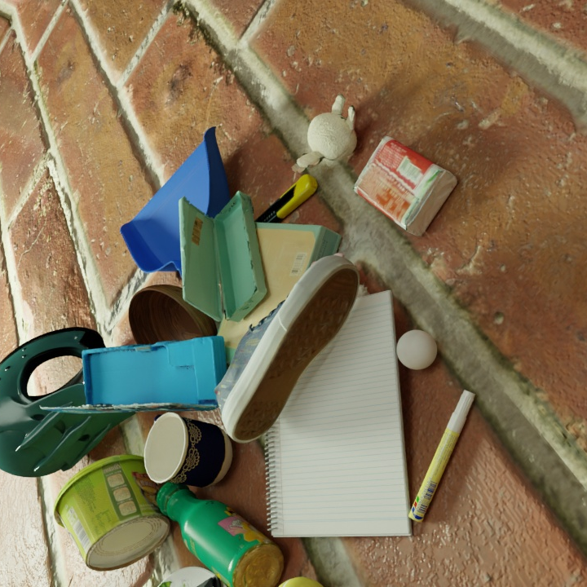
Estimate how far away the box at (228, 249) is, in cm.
96.9
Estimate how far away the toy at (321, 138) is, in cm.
95.7
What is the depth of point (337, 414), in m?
0.799
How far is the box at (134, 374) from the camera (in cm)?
97.5
